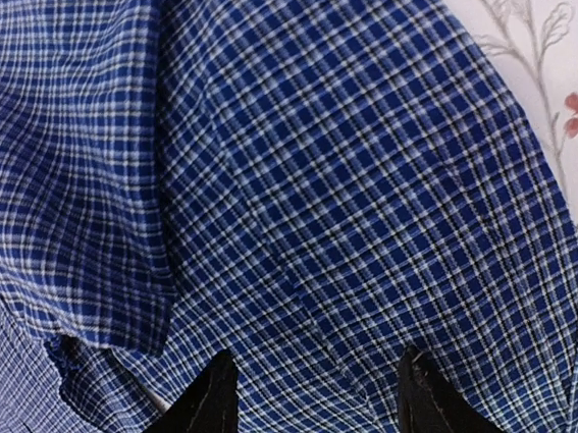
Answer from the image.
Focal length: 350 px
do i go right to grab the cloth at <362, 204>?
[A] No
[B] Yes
B
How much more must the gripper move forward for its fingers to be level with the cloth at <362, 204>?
1.9 cm.
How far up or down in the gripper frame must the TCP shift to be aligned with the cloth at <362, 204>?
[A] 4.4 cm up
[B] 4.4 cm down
A
